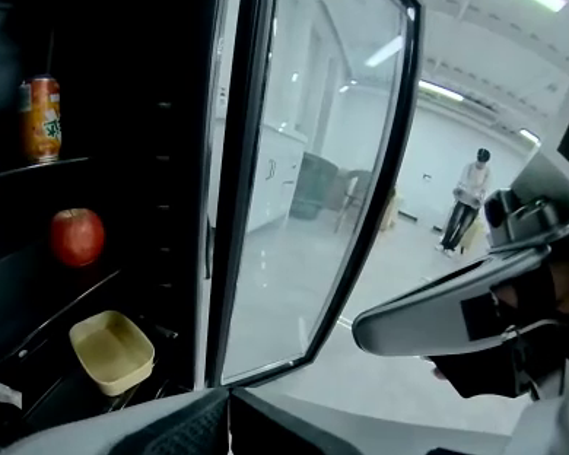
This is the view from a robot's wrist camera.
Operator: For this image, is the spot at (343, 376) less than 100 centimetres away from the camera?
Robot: Yes
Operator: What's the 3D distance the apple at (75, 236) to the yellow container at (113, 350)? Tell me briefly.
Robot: roughly 23.2 centimetres
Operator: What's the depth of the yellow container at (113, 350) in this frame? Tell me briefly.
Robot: Approximately 26.5 centimetres.
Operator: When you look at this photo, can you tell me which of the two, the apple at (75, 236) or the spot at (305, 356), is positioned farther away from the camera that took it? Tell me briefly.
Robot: the spot at (305, 356)
